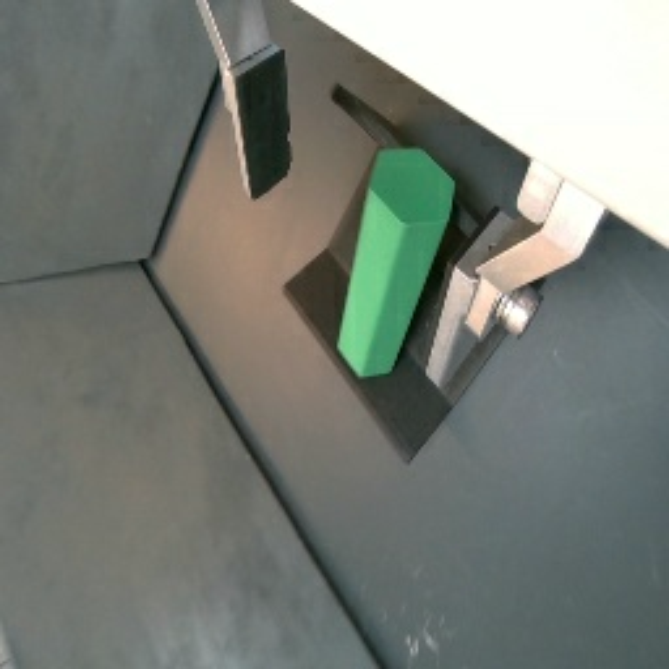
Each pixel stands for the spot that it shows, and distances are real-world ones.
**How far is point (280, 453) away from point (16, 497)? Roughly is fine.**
220 mm

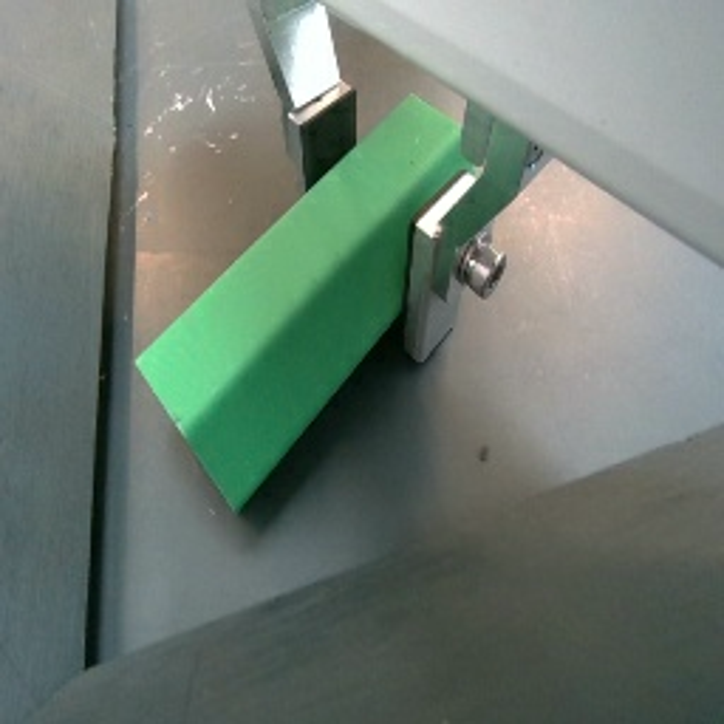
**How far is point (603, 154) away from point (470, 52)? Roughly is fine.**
24 mm

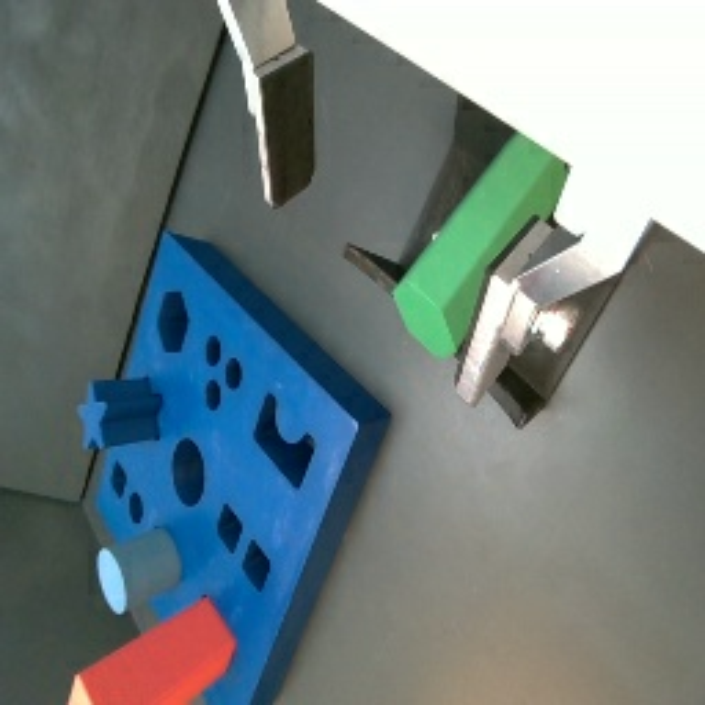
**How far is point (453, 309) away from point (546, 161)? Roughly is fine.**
82 mm

